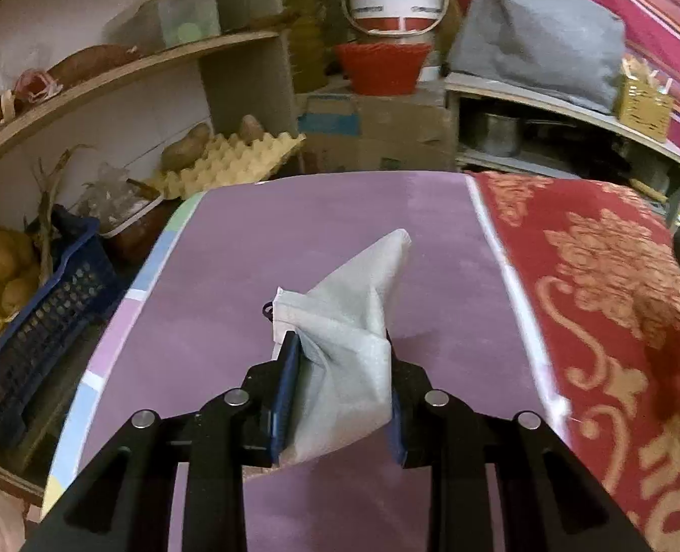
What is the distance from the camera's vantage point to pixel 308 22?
63.6 cm

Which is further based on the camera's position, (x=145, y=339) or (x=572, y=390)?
(x=145, y=339)

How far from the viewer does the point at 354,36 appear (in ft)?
2.359

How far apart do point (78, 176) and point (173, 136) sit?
0.274 m

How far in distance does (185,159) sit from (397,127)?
1.501 ft

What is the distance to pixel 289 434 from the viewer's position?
8.0 cm

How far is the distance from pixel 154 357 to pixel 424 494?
0.713 ft

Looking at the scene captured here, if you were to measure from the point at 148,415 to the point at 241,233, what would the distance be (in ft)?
0.893

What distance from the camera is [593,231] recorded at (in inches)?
10.76

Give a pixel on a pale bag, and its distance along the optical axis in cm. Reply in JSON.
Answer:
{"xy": [351, 346], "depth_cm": 9.4}

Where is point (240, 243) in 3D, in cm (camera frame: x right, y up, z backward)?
(-10.1, 3.3, -30.4)

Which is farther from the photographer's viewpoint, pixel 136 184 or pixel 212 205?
pixel 136 184

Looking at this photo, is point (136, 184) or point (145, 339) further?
point (136, 184)

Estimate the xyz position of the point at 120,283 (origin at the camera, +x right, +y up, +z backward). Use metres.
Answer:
(-0.312, -0.014, -0.364)

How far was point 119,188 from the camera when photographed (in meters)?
0.409

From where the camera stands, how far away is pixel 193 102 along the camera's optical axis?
64.2cm

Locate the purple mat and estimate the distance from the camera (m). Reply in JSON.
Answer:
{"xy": [285, 224], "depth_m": 0.318}

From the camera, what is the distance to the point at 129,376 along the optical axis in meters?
0.200

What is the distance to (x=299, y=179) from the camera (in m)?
0.377
